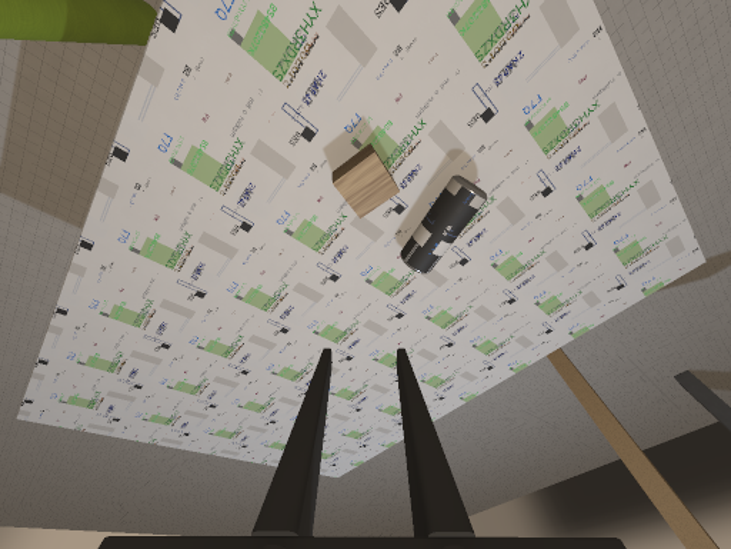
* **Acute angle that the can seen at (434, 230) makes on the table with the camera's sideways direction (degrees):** 62
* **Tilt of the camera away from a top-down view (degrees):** 38
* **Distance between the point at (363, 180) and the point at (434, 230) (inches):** 4.5
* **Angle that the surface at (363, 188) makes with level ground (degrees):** 0
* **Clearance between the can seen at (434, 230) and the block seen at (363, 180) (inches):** 2.3
